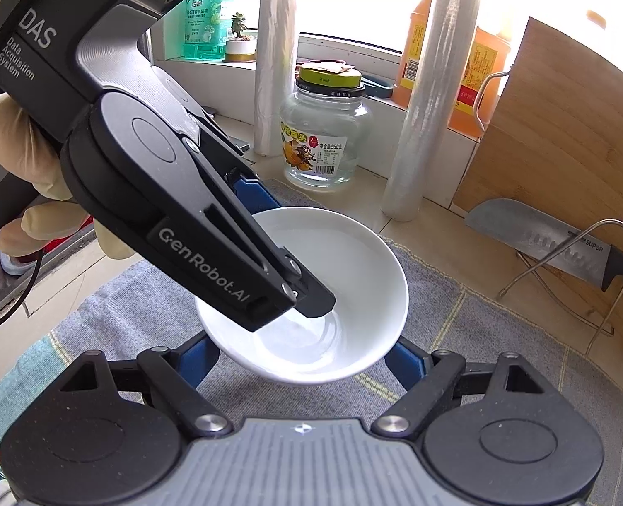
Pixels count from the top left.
Which is closest to the camera between the point at 78,123 and the point at 241,315? The point at 78,123.
Which of these is closer to the viewer: the point at 244,281 or the point at 330,80? The point at 244,281.
Need depth of the point at 269,263 from the camera. In inches, please. A rough figure will do. About 4 in.
distance camera the point at 254,296
In inches, please. A rough figure will do. About 4 in.
If I'm looking through this camera, how far away is the point at 515,74 (inches)? A rough figure will do. About 9 in.
Estimate how far the point at 78,123 lies from the point at 254,296 in the physical scene. In inches, please. A rough figure will do. About 3 in.
Tell me the distance between the point at 330,80 and the point at 515,74. In inches, please. A rough figure will do. About 8 in.
